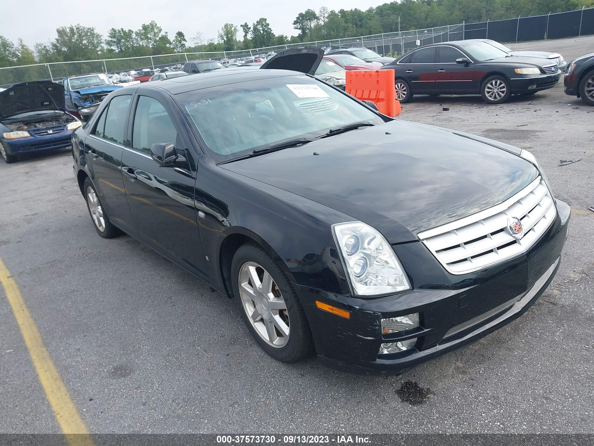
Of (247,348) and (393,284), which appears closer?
(393,284)

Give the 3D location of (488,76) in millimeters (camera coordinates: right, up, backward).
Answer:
(4688, 3568, -11086)

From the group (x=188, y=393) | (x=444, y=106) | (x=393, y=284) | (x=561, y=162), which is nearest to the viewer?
(x=393, y=284)

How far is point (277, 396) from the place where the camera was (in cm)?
258

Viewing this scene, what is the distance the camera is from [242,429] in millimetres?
2375

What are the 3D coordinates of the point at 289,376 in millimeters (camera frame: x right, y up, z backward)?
(-42, -926, -2734)

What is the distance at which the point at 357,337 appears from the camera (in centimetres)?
221

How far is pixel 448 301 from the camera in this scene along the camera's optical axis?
2170mm

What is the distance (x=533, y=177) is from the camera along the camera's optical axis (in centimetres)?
284

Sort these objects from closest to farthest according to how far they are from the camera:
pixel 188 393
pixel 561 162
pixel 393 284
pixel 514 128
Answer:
1. pixel 393 284
2. pixel 188 393
3. pixel 561 162
4. pixel 514 128

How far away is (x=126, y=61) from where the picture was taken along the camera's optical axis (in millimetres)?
33125

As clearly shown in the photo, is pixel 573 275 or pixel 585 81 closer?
pixel 573 275

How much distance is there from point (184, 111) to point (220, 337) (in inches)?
66.3

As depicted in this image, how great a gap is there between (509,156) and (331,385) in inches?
74.6

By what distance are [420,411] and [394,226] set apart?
38.3 inches

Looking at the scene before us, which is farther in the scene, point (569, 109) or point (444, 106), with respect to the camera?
point (444, 106)

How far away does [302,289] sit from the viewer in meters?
2.36

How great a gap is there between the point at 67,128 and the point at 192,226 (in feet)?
31.0

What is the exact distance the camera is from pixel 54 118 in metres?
11.1

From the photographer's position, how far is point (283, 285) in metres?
2.50

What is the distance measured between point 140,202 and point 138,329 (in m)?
1.09

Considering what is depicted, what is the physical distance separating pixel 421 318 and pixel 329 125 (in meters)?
2.01

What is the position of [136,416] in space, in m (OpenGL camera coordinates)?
(-0.90, -1.08, -2.54)
